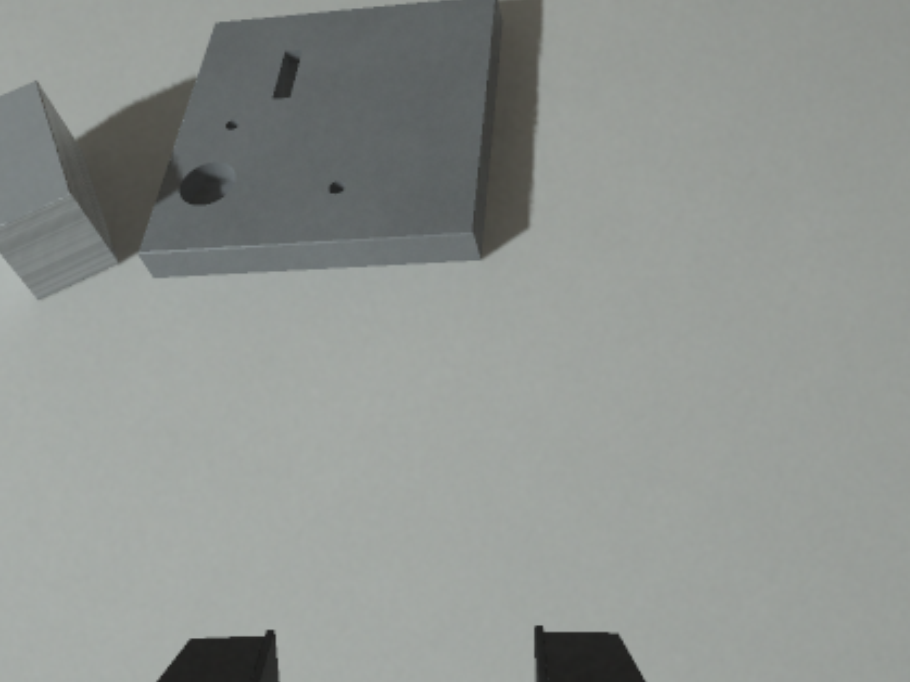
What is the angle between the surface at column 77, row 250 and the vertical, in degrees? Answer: 0
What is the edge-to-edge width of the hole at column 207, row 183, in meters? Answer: 0.02
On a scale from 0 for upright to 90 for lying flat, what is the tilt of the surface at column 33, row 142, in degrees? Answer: 90
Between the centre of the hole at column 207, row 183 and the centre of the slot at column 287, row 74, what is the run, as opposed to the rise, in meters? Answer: 0.05
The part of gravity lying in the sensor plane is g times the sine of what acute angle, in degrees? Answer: 37
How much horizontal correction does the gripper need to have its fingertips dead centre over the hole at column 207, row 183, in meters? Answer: 0.22
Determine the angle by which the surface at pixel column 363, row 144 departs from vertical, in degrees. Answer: 90
